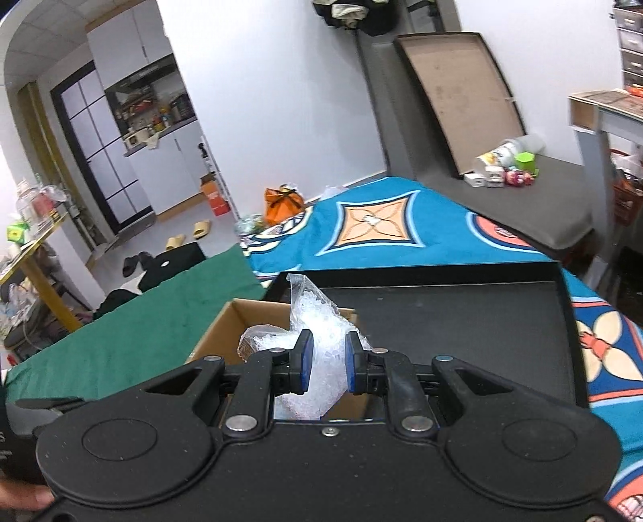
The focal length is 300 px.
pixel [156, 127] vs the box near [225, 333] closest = The box near [225, 333].
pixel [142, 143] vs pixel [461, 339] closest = Pixel [461, 339].
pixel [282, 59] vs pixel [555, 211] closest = Pixel [555, 211].
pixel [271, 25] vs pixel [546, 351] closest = Pixel [546, 351].
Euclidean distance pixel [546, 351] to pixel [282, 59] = 1.498 meters.
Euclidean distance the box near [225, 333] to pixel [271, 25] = 1.435 meters.
